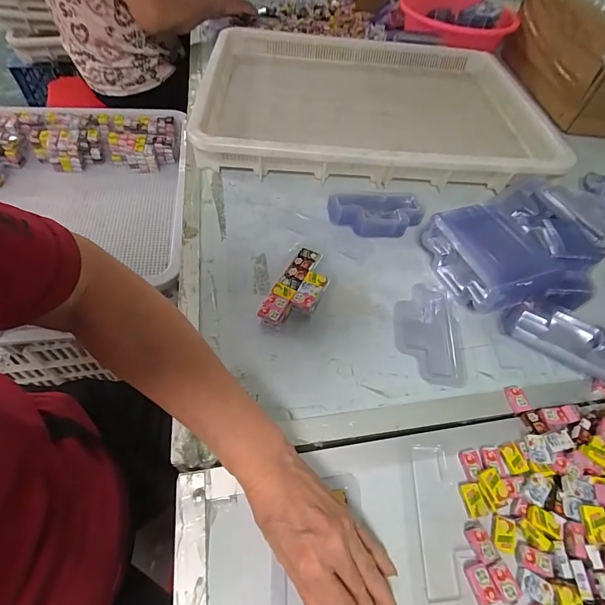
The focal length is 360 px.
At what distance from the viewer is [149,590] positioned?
0.416 metres

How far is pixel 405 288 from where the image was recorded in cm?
47.0

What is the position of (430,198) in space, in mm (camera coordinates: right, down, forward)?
(229, -186, 644)

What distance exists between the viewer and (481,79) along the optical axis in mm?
866

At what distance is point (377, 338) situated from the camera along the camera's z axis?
429mm

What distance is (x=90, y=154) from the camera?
0.712 meters

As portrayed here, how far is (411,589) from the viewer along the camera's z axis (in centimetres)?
29.0

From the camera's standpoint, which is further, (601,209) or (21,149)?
(21,149)

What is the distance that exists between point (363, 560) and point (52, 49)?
1532 mm

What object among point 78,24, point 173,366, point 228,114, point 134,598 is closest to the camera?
point 173,366

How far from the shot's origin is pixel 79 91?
1170mm

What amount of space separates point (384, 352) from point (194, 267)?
266 millimetres

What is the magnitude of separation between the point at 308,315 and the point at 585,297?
343 mm

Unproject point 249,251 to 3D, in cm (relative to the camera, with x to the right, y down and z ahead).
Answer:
(-7.3, -7.0, 49.8)

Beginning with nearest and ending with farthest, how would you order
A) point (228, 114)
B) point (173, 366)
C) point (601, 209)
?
point (173, 366) < point (601, 209) < point (228, 114)

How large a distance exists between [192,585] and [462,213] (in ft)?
1.614

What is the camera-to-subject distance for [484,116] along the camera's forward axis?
73.6 cm

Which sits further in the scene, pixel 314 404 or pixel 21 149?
pixel 21 149

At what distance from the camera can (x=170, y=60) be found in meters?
0.924

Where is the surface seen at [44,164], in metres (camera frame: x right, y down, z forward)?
(-0.497, -0.267, 0.698)

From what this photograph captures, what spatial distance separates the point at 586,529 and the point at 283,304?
337 mm

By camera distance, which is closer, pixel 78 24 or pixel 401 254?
pixel 401 254

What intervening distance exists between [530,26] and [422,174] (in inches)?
28.01
